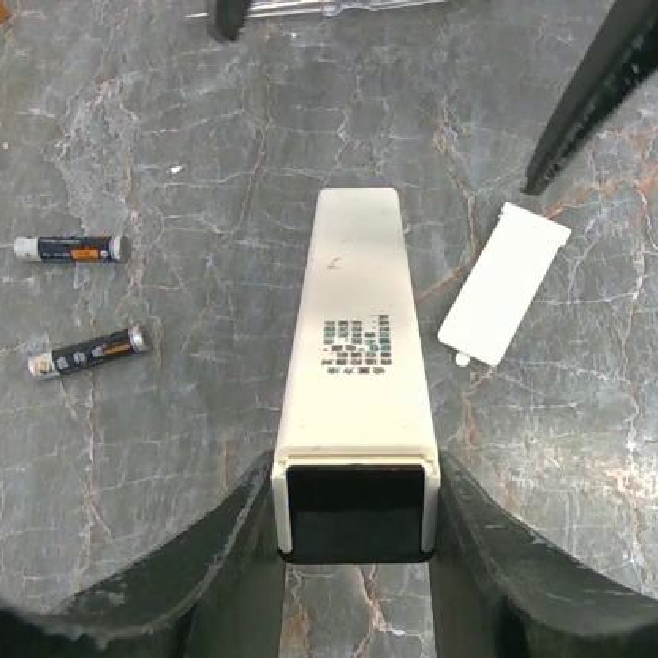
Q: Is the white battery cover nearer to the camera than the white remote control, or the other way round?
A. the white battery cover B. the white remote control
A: B
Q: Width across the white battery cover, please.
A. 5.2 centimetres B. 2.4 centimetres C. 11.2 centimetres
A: B
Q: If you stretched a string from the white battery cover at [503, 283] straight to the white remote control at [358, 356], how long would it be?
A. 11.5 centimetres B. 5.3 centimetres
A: A
